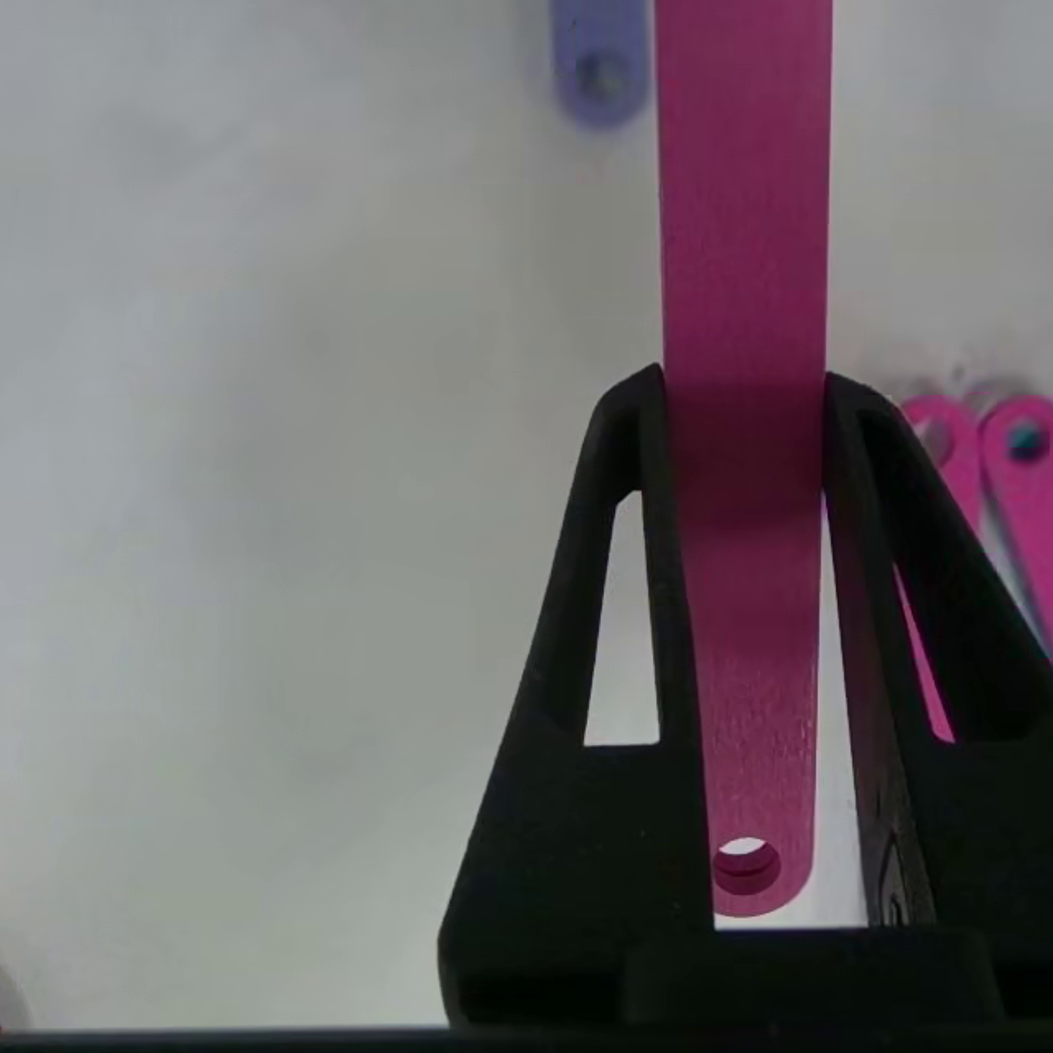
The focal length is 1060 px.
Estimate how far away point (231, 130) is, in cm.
19.6
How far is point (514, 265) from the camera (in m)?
0.204
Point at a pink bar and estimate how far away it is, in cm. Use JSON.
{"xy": [742, 198], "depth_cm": 11.4}
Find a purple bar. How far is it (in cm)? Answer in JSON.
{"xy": [594, 0], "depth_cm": 19.7}
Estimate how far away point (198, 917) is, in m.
0.204
